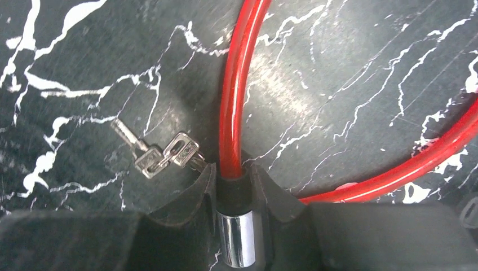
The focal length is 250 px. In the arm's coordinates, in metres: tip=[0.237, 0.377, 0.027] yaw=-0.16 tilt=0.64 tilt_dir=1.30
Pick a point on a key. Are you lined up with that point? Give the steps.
Key: at (151, 162)
Spot straight below the gripper: (236, 169)
Gap right in the image ≈ -0.051 m
Gap up in the image ≈ 0.005 m
Image right, in the arm's axes = (cos(yaw), sin(yaw)) = (cos(-0.16), sin(-0.16)) = (0.987, -0.159)
Image up, in the arm's axes = (-sin(yaw), cos(yaw)) = (0.159, 0.987)
Move = gap right · image right + gap up · image up = -0.051 · (0.987, -0.159) + 0.005 · (0.159, 0.987) = (-0.050, 0.013) m
Target = tip + move = (0.237, 0.377) + (-0.050, 0.013) = (0.187, 0.390) m
Length of the move = √((-0.050)² + 0.013²) = 0.052 m
Lined up (within 0.02 m)? 0.052 ≥ 0.02, so no
